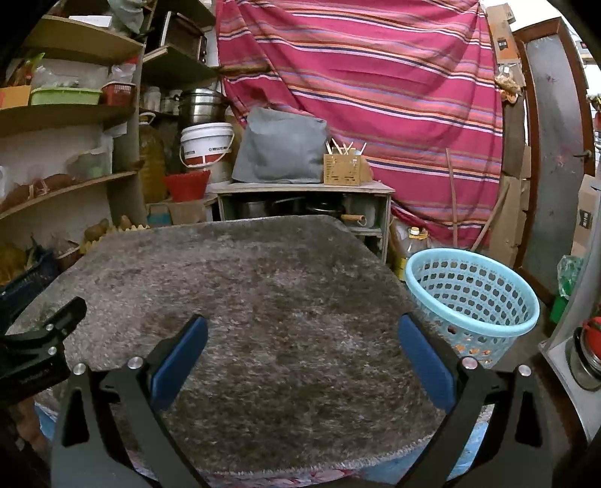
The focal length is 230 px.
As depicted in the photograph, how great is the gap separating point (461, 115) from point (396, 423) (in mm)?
1607

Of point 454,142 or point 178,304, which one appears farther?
point 454,142

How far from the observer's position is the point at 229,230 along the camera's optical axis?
0.561m

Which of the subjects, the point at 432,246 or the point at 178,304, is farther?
the point at 432,246

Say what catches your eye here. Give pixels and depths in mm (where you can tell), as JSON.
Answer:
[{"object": "striped red curtain", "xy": [376, 94], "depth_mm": 1050}, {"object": "low cabinet", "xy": [301, 203]}, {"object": "light blue perforated basket", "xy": [473, 300], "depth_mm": 377}]

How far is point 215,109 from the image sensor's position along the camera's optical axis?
1023mm

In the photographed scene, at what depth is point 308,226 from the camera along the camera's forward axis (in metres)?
0.560

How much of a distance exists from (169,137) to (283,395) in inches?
55.46

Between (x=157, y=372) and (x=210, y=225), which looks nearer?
(x=157, y=372)

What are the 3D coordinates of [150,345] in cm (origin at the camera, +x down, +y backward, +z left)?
(11.0, -20.0, 16.9)

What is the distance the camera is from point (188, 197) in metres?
0.932

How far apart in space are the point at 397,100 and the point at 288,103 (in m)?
0.628

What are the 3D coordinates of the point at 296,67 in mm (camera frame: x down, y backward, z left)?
(-1008, -1012, 26)

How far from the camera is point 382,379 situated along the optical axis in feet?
0.548

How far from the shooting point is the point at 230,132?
1.095 m

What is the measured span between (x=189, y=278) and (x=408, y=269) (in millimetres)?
346

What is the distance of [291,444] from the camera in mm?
119

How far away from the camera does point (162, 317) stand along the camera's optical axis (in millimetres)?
248
